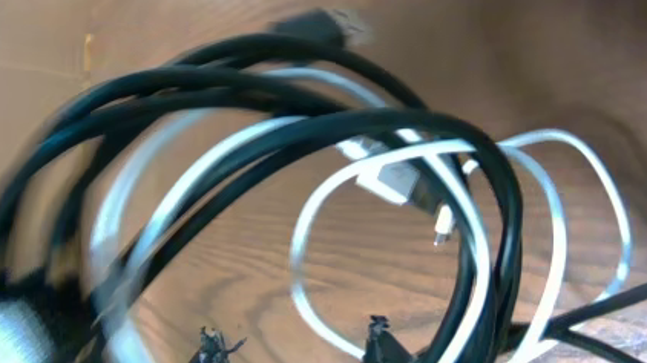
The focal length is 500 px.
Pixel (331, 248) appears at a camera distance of 0.330 m.
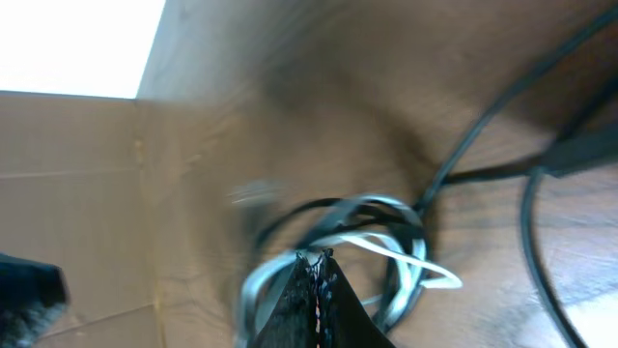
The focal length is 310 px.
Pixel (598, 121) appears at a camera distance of 0.125 m.
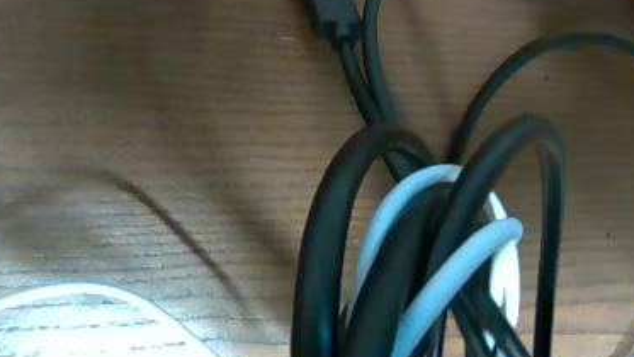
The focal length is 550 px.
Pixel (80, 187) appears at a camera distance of 0.171 m.
